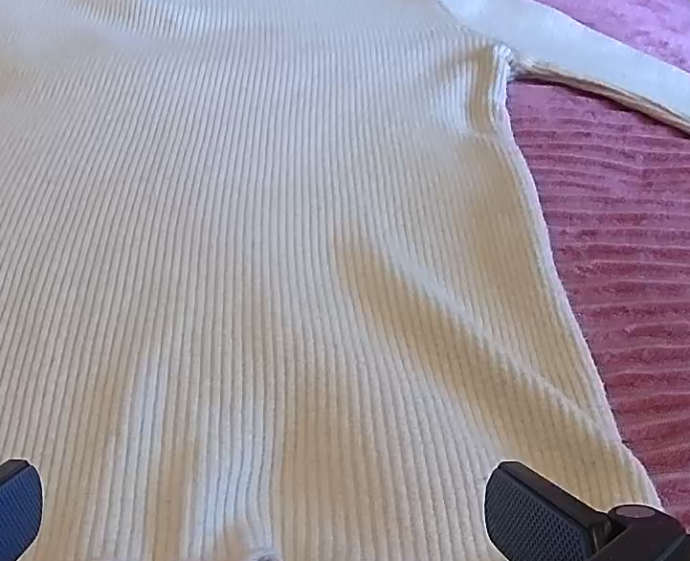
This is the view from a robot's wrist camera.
Camera distance of point (229, 51)?
roughly 43.7 cm
Camera distance of point (304, 379)?
roughly 27.4 cm
From the camera's point of view, is point (427, 156) more than 24 cm away?
yes
Give me the range from the camera to point (361, 89).
roughly 42.2 cm
